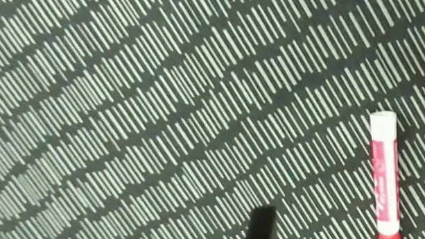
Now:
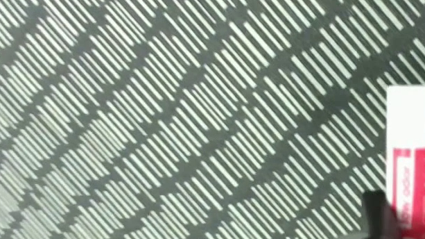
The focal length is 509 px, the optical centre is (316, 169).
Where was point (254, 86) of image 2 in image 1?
[223, 77]
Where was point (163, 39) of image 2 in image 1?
[155, 27]
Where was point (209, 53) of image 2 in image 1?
[191, 45]
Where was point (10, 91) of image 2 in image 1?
[4, 39]
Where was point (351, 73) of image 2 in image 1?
[298, 82]
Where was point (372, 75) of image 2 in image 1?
[312, 86]
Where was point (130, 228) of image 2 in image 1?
[95, 170]
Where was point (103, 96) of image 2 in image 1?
[93, 61]
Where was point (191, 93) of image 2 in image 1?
[171, 73]
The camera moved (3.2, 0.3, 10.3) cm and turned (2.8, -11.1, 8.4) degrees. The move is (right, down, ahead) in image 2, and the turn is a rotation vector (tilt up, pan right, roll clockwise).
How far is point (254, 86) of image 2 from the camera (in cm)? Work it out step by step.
In image 1: (223, 77)
Lens distortion: small
With the camera's turn undone = (223, 77) rotated by (-2.8, 11.1, -8.4) degrees = (312, 111)
Disparity in x = 312 - 254 = 58 px
Pixels from centre = 312 - 316 = -4 px
Depth = (focal length · move right - pixels from centre · move ahead) / disparity = (509 · 3.2 - (-4) · 10.3) / 58 = (1628.8 - (-41.2)) / 58 = 1670 / 58 = 28.8 cm
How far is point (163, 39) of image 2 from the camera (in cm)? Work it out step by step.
In image 1: (155, 27)
Lens distortion: small
With the camera's turn undone = (155, 27) rotated by (-2.8, 11.1, -8.4) degrees = (243, 76)
Disparity in x = 243 - 163 = 80 px
Pixels from centre = 243 - 316 = -73 px
Depth = (focal length · move right - pixels from centre · move ahead) / disparity = (509 · 3.2 - (-73) · 10.3) / 80 = (1628.8 - (-751.9)) / 80 = 2380.7 / 80 = 29.8 cm
